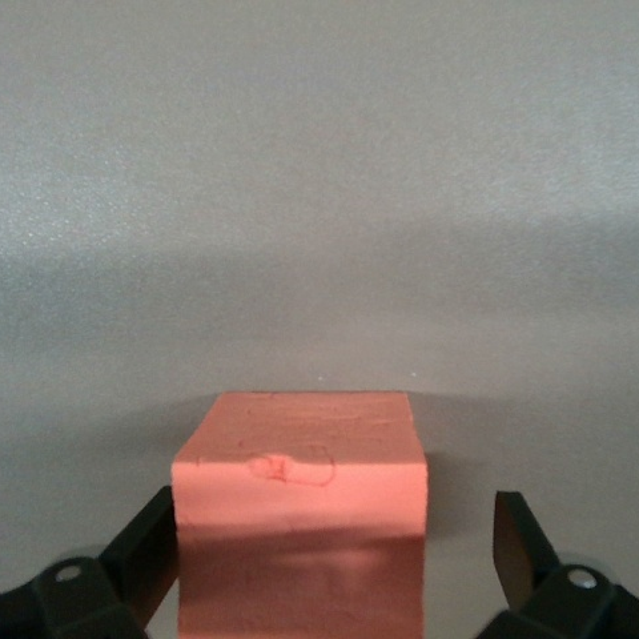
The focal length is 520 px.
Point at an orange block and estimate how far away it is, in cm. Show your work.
Location: (301, 486)
Endpoints: (176, 515), (425, 515)
Size in the image = 425 - 176 = 249 px
True size: about 5.7 cm
Distance from the camera = focal length * true size / size in the image = 520 * 5.7 / 249 = 11.9 cm
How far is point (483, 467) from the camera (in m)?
0.179
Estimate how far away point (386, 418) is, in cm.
14.7
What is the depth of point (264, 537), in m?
0.118
